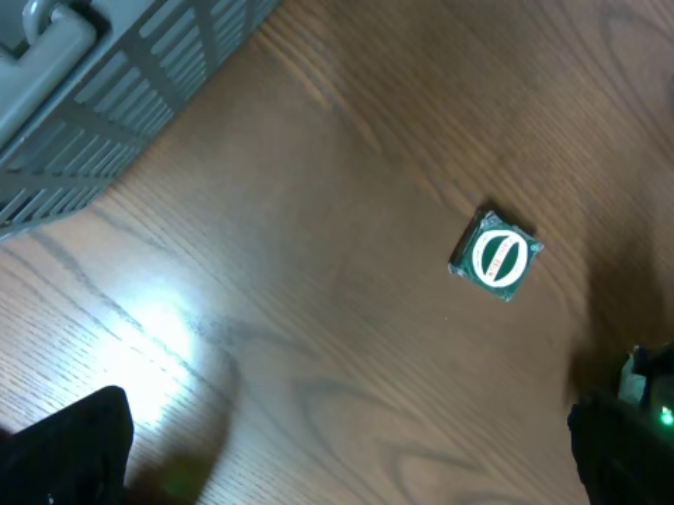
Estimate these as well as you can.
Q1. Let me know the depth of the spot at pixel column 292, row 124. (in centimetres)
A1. 39.7 centimetres

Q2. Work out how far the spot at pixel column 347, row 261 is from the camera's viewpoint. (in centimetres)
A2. 41.7 centimetres

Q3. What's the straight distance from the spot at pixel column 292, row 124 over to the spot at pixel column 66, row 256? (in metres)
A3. 0.217 metres

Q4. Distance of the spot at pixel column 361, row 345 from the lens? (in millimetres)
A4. 427 millimetres

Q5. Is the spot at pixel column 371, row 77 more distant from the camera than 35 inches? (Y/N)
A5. N

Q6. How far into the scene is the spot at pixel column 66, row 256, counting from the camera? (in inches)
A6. 14.8 inches

